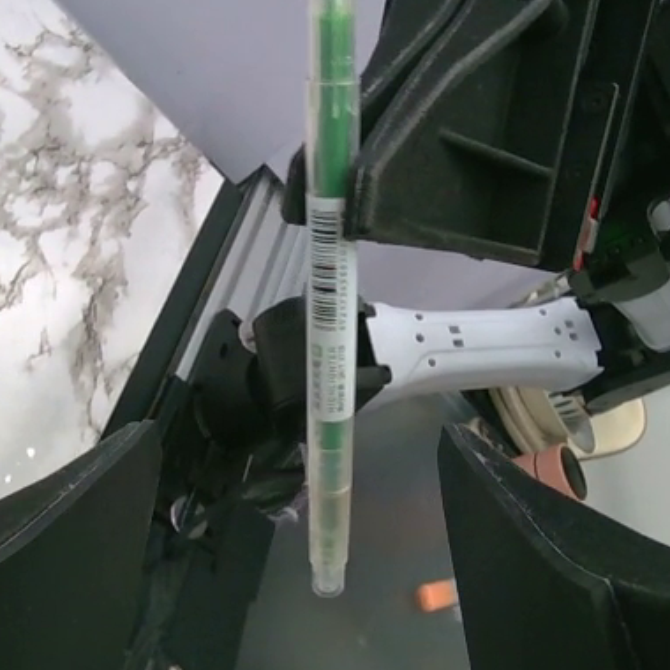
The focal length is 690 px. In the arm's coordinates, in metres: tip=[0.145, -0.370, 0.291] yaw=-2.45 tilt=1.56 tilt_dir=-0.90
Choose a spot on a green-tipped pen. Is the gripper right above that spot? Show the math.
Green-tipped pen: at (327, 277)
Spot straight below the gripper: (297, 441)
Gap right in the image ≈ -0.022 m (as if seen from straight overhead; perspective puts the point's pixel right of the landing spot)
Gap up in the image ≈ 0.014 m
Image right, in the arm's axes = (cos(yaw), sin(yaw)) = (cos(-2.45), sin(-2.45)) = (-0.770, -0.638)
Image up, in the arm's axes = (-sin(yaw), cos(yaw)) = (0.638, -0.770)
Move = gap right × image right + gap up × image up = -0.022 × (-0.770, -0.638) + 0.014 × (0.638, -0.770) = (0.026, 0.003) m
Goal = tip + move = (0.145, -0.370) + (0.026, 0.003) = (0.171, -0.367) m
Length of the move = √(0.026² + 0.003²) = 0.026 m
Lined up (within 0.02 m)? 0.026 ≥ 0.02, so no
